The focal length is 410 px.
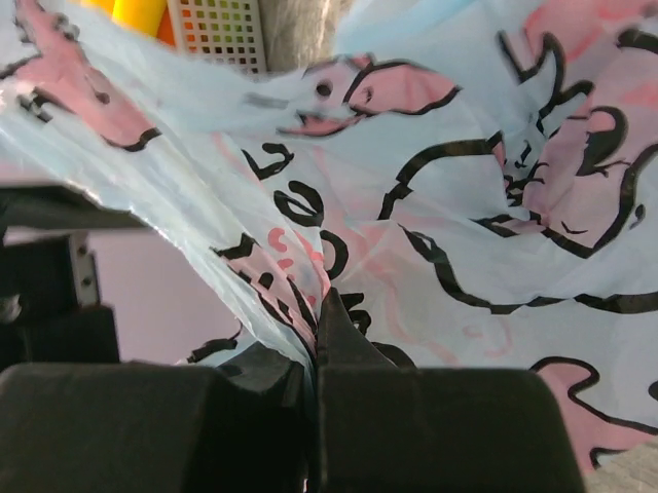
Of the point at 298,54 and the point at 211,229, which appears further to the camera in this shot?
the point at 298,54

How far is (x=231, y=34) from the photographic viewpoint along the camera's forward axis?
1.353ft

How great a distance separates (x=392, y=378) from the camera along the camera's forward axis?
0.109ft

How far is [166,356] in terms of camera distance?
0.852 meters

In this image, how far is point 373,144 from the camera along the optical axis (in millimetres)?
168

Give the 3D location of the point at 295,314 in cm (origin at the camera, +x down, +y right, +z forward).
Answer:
(1.9, -1.1, 10.9)

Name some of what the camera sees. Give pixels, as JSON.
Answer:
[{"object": "printed film", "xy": [463, 204]}]

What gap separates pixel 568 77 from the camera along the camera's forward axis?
163 millimetres

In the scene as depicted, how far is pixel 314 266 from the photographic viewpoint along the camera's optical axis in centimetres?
13.2

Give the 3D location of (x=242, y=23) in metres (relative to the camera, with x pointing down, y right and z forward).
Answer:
(-0.232, -0.099, 0.420)

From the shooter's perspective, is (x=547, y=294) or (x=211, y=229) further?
(x=547, y=294)

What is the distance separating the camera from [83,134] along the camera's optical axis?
0.397 feet

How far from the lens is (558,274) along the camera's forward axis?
16.1cm

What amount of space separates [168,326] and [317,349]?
84.7 centimetres

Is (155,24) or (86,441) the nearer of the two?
(86,441)

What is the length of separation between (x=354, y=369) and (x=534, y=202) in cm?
16.4

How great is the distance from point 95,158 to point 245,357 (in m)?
0.083
